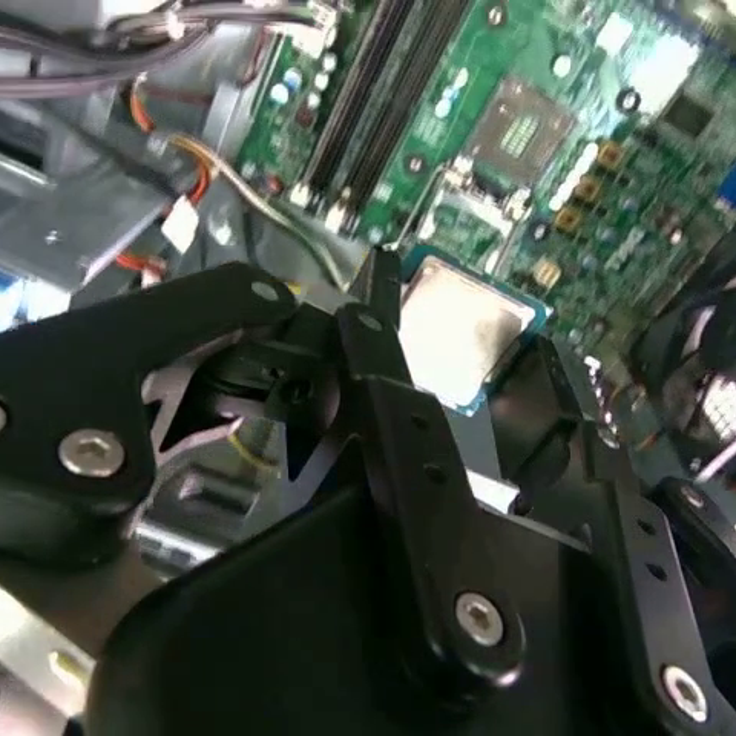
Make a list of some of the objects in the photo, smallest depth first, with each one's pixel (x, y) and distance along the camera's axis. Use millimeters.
1. white cable connector: [180, 227]; 250 mm
2. white cable connector: [312, 42]; 253 mm
3. black RAM slot: [433, 37]; 273 mm
4. black RAM slot: [358, 91]; 281 mm

